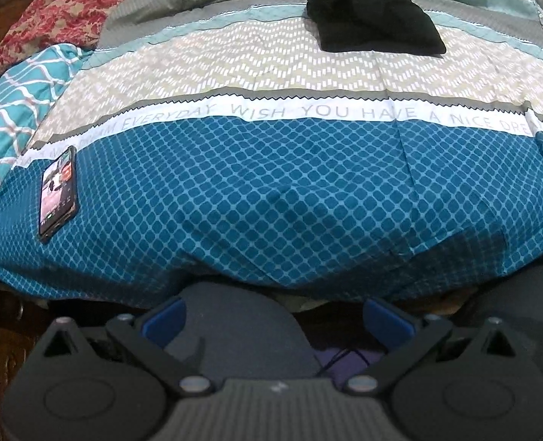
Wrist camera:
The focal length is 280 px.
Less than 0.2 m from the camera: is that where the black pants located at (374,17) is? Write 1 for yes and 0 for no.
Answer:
0
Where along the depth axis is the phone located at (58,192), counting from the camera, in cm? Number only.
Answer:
29.4
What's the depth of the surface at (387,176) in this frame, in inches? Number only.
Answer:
8.8
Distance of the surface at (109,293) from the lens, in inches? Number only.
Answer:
11.1
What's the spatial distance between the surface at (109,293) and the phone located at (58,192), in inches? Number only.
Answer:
6.1
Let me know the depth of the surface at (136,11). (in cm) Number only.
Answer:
54.2
